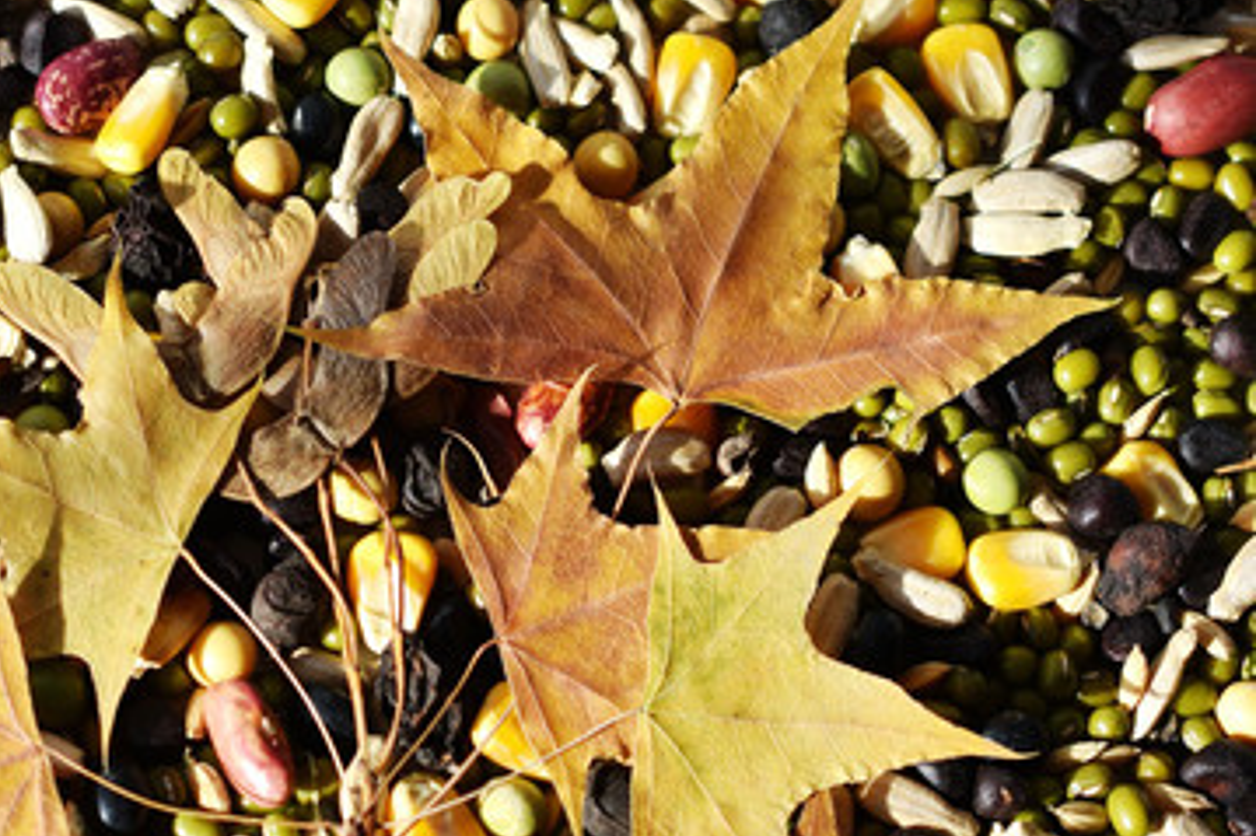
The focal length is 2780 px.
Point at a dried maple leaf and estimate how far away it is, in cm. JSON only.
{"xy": [694, 264], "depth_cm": 24.8}
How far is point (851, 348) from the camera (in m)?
0.250
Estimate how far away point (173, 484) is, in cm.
24.5
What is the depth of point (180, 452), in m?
0.244
